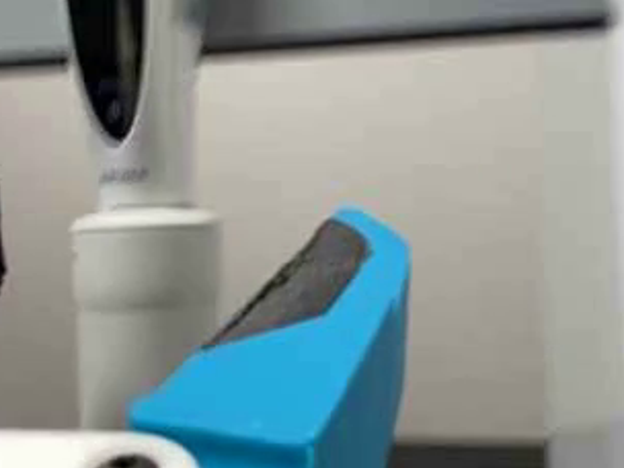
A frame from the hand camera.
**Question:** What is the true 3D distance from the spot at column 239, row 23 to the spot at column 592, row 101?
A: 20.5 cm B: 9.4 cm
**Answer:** A

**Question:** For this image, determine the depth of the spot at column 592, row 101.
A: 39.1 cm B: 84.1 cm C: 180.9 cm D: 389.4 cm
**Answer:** A

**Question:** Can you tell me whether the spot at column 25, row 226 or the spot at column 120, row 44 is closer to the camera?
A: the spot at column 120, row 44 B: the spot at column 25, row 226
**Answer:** A

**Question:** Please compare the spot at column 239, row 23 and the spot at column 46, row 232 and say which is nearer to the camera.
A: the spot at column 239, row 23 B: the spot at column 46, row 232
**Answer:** A

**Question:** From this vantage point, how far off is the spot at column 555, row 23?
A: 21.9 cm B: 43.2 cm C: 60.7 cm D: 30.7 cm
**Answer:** A

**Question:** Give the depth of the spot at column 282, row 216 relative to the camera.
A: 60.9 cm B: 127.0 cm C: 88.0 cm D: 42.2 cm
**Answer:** C

